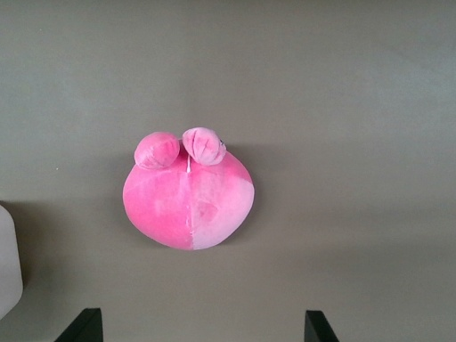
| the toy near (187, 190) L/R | left |
